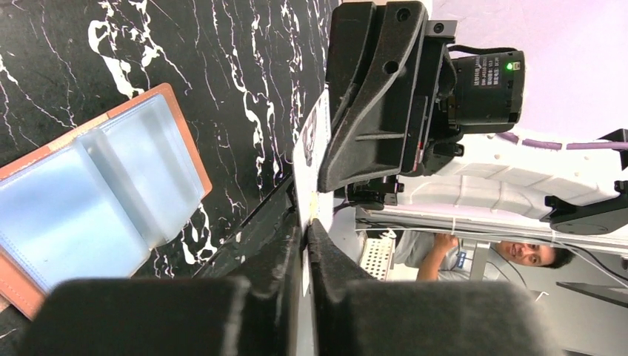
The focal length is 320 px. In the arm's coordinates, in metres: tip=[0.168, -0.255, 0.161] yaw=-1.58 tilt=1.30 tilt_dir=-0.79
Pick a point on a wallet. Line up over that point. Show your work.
Wallet: at (103, 192)
Going straight down, the gripper lands at: (99, 198)
Error right in the picture ≈ 0.003 m
Error up in the picture ≈ 0.004 m
Picture right, in the arm's axes = (cos(yaw), sin(yaw)) = (cos(-1.58), sin(-1.58)) = (-0.009, -1.000)
Picture up, in the arm's axes = (-sin(yaw), cos(yaw)) = (1.000, -0.009)
Move = error right * picture right + error up * picture up = 0.003 * (-0.009, -1.000) + 0.004 * (1.000, -0.009) = (0.004, -0.003) m
Target = tip + move = (0.168, -0.255) + (0.004, -0.003) = (0.172, -0.258) m
Length of the move = sqrt(0.004^2 + (-0.003)^2) = 0.005 m
Lined up before moving (within 0.02 m)? 0.005 < 0.02, so yes
